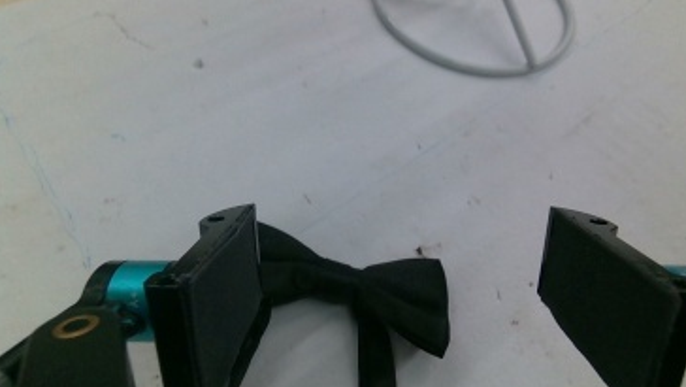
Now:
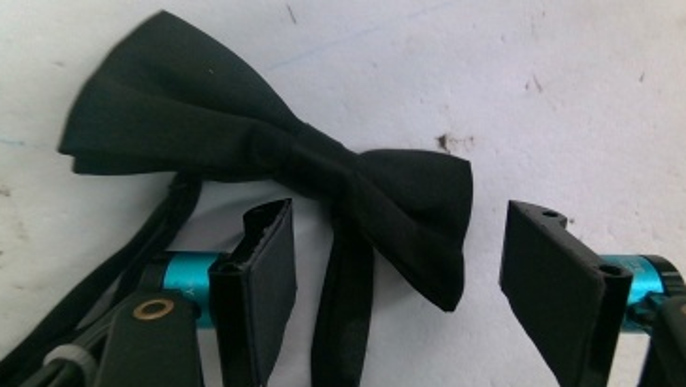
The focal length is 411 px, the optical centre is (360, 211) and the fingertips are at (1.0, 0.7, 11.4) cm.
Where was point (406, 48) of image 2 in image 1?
[381, 200]
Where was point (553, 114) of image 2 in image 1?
[492, 215]
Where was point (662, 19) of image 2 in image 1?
[551, 138]
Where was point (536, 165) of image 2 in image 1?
[490, 251]
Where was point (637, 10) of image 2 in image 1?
[531, 137]
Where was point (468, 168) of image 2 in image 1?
[439, 264]
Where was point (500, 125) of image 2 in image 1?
[456, 231]
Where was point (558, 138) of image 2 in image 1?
[501, 230]
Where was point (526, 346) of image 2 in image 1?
[524, 384]
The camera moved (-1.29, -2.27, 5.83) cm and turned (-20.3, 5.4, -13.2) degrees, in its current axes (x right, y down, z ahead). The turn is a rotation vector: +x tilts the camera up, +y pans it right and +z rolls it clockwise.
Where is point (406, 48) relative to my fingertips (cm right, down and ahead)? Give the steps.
Match in image 1: (381, 200)
Lens distortion: small
Corrected for the turn = (381, 200) rotated by (20.3, -5.4, 13.2) degrees = (362, 49)
Parallax in x = 362 - 406 = -44 px
Pixels from centre = 362 - 360 = 2 px
Depth = (focal length * move right - pixels from centre * move ahead) / parallax = (411 * (-1.29) - 2 * 5.83) / (-44) = (-530.19 - 11.66) / (-44) = -541.85 / (-44) = 12.3 cm
Right of the camera = (x - centre x) * depth / focal length = (406 - 360) * 12.3 / 411 = 1.4 cm
Down from the camera = (y - centre y) * depth / focal length = (48 - 211) * 12.3 / 411 = -4.9 cm
Offset = (right, down, depth) - fingertips = (1.4, -4.9, 12.3) - (1.0, 0.7, 11.4) = (0.4, -5.6, 0.9) cm
If I closed now, would that point be between the fingertips? no
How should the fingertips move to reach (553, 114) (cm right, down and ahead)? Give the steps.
Match in image 1: (492, 215)
Lens distortion: small
Corrected for the turn = (492, 215) rotated by (20.3, -5.4, 13.2) degrees = (468, 94)
Parallax in x = 468 - 553 = -85 px
Pixels from centre = 468 - 360 = 108 px
Depth = (focal length * move right - pixels from centre * move ahead) / parallax = (411 * (-1.29) - 108 * 5.83) / (-85) = (-530.19 - 629.64) / (-85) = -1159.83 / (-85) = 13.6 cm
Right of the camera = (x - centre x) * depth / focal length = (553 - 360) * 13.6 / 411 = 6.4 cm
Down from the camera = (y - centre y) * depth / focal length = (114 - 211) * 13.6 / 411 = -3.2 cm
Offset = (right, down, depth) - fingertips = (6.4, -3.2, 13.6) - (1.0, 0.7, 11.4) = (5.4, -3.9, 2.2) cm
If I closed now, would that point be between the fingertips? no
